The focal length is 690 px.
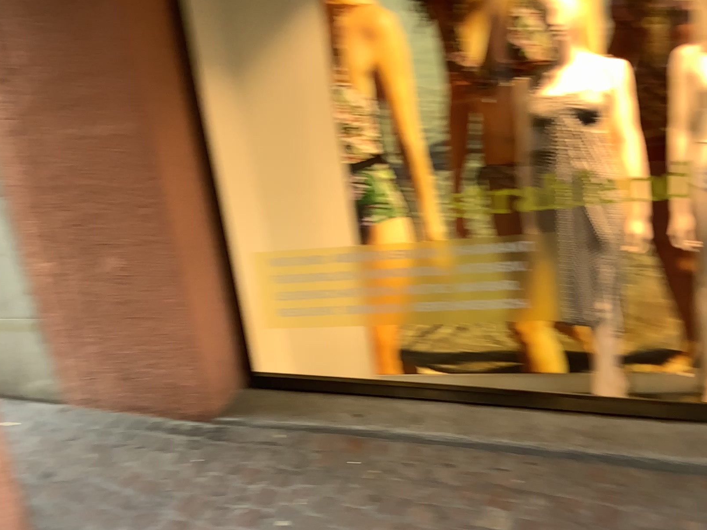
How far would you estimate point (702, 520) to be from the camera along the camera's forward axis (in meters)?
2.01

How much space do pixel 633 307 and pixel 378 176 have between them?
1.29 m

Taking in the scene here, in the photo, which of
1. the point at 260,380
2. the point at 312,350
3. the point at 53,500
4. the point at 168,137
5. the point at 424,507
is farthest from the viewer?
the point at 312,350

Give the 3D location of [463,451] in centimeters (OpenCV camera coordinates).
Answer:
(38, 65, 242)

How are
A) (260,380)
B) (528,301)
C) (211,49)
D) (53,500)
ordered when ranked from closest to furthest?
(53,500) < (528,301) < (260,380) < (211,49)

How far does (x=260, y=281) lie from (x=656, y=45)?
5.96ft

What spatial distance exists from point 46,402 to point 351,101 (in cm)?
184

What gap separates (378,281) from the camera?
2.61m

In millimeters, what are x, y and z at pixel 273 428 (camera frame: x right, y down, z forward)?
(-304, 622, 2631)

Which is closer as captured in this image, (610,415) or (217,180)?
(610,415)

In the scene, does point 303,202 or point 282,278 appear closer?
point 282,278

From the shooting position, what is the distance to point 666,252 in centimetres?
278

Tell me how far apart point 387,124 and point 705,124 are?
1.29 m

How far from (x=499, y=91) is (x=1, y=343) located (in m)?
2.30

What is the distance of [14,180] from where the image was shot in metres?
2.53

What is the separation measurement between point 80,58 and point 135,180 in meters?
0.43

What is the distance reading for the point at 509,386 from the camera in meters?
2.95

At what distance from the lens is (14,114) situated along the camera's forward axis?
245 cm

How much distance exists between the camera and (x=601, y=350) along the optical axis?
319 cm

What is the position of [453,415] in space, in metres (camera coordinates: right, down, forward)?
(0.37, 0.56, 2.57)

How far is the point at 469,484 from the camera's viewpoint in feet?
7.37

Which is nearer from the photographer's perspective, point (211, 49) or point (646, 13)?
point (646, 13)

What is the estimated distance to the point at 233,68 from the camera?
3273 millimetres
